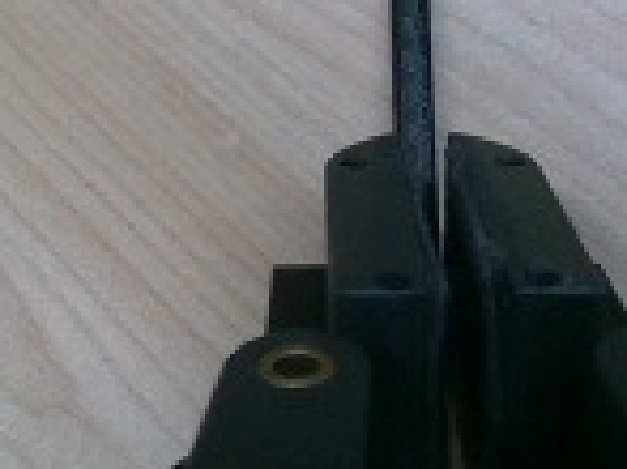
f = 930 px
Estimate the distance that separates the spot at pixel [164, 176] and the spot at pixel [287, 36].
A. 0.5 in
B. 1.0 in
B
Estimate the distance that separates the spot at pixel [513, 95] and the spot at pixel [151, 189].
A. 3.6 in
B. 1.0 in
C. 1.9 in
C
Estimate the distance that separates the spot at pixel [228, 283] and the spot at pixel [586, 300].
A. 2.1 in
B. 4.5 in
A
